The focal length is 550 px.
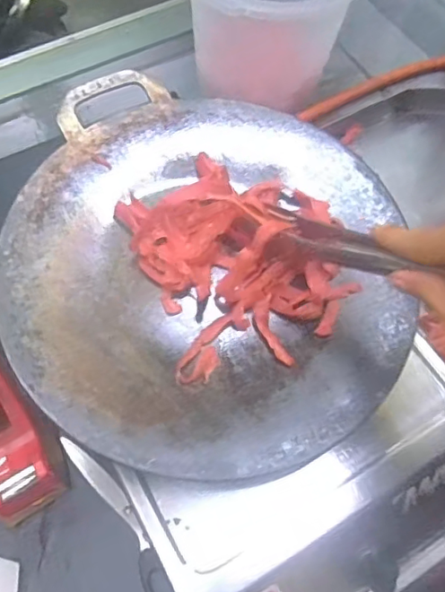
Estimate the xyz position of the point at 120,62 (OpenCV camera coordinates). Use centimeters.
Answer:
(-14.2, -32.5, 75.0)

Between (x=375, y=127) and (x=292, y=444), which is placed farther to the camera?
(x=375, y=127)

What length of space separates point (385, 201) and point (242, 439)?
239 mm

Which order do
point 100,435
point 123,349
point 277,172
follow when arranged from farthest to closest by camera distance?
point 277,172, point 123,349, point 100,435

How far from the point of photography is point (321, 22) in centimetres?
64.8

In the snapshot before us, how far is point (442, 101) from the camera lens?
68.7 centimetres

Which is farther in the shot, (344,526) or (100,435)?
(344,526)

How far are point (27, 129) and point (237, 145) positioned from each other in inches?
14.03

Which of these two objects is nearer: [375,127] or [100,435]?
[100,435]

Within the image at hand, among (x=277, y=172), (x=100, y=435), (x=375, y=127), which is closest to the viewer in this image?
(x=100, y=435)

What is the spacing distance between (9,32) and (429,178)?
1073mm

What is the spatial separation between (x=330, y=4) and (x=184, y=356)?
461 millimetres

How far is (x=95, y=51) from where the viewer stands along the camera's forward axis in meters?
0.766

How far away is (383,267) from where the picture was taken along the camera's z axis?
0.366 metres

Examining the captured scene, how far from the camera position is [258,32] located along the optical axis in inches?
25.92

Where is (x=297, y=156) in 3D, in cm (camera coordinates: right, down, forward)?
(6.8, -12.7, 50.0)

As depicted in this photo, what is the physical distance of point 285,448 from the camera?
0.392m

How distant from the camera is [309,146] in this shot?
1.651 ft

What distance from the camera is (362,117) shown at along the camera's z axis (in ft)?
2.310

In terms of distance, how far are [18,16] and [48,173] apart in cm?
102.7

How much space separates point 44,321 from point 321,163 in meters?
0.277

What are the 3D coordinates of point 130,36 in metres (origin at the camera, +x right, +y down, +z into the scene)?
(-0.132, -0.372, 0.772)

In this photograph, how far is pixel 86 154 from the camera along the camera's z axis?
0.490 meters
